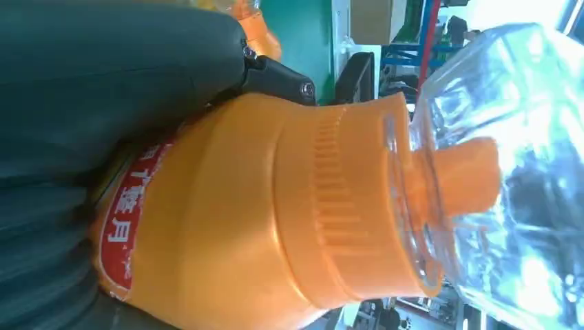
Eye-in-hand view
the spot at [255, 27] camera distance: 0.390 m
